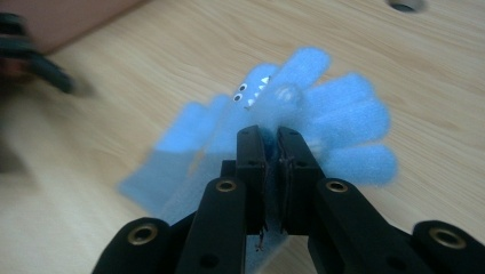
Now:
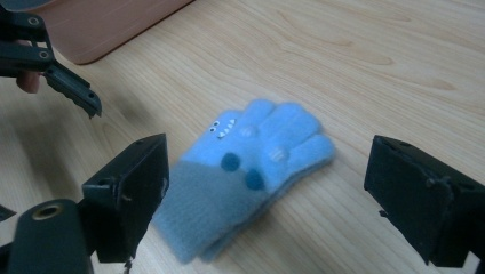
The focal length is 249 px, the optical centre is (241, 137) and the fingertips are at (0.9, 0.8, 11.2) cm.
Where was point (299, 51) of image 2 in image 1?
[248, 51]
